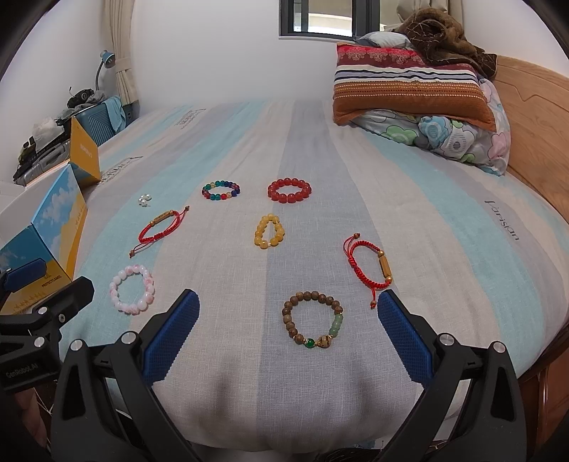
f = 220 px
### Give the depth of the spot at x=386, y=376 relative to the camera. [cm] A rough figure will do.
Approximately 15cm.

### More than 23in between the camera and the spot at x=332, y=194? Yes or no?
no

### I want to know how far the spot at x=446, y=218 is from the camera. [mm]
I'd estimate 318mm.

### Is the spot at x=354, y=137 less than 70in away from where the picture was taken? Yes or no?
yes

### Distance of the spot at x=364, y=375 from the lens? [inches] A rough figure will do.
Approximately 6in.

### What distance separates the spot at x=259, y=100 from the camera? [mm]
Estimated at 1069mm.

